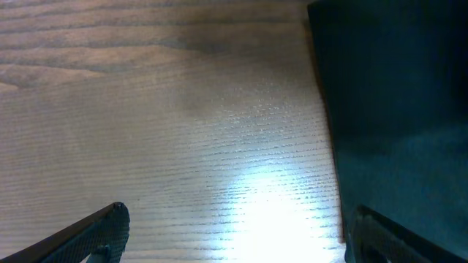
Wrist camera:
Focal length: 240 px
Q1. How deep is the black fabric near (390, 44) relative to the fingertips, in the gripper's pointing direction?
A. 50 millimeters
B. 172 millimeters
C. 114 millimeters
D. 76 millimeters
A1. C

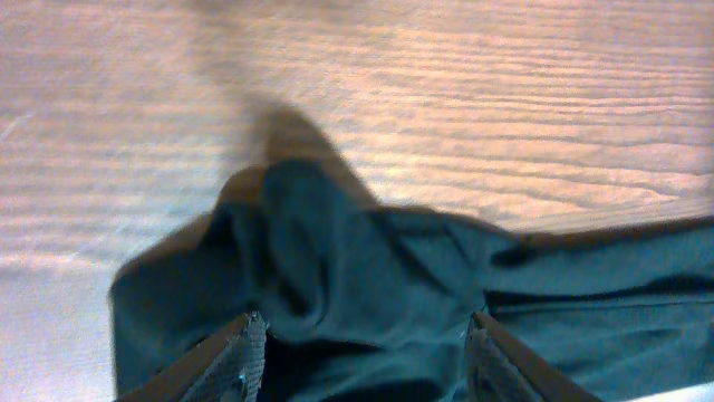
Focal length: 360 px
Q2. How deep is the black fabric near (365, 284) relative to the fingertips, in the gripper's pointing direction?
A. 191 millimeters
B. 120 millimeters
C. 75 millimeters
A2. B

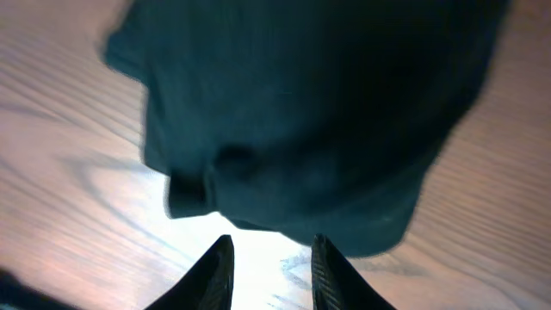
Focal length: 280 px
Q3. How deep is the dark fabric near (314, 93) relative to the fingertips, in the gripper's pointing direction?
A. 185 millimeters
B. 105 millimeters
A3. B

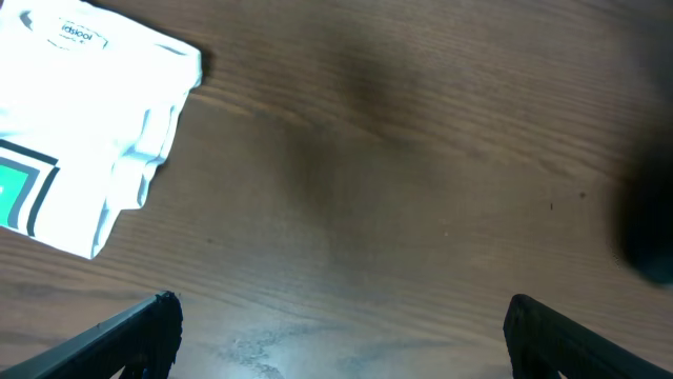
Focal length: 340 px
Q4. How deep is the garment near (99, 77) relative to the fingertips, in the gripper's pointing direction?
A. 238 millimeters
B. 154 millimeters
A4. A

